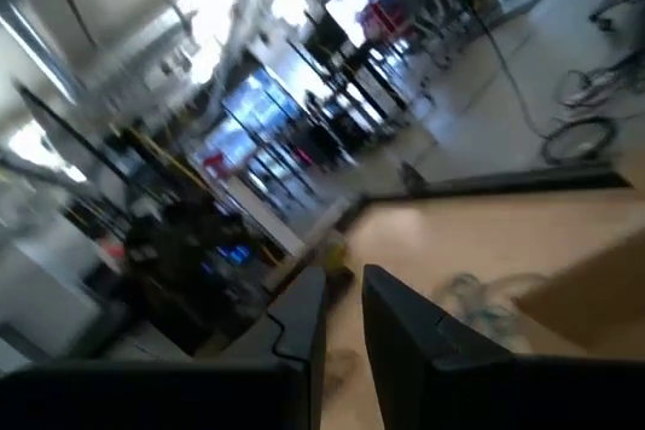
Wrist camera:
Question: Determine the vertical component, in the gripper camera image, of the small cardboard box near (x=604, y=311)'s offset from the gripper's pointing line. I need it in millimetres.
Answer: down 83

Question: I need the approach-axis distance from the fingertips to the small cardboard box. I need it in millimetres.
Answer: 105

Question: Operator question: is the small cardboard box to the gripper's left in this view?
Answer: no

